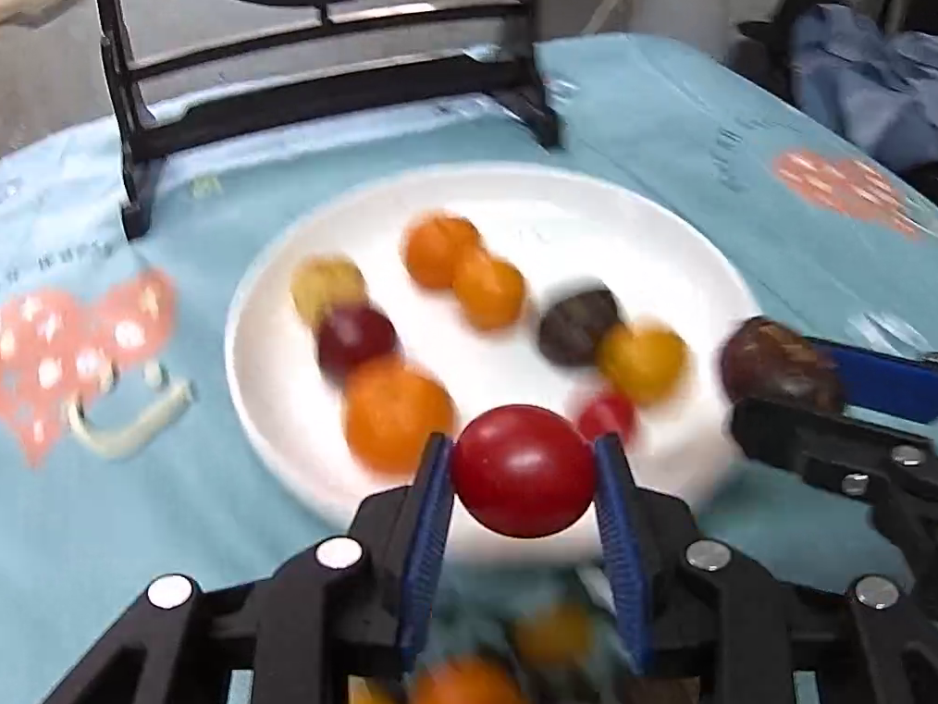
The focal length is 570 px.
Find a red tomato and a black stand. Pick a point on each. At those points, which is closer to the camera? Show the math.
Red tomato: at (523, 468), depth: about 10.9 cm
Black stand: at (508, 76), depth: about 47.8 cm
Depths: 10.9 < 47.8
Closer to the camera: red tomato
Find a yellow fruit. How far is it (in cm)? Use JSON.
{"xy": [554, 639], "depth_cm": 16.4}
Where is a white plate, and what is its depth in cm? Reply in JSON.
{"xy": [564, 226], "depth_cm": 35.2}
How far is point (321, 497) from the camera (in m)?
0.18
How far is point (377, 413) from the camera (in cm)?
20.2
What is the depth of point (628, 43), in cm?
66.2
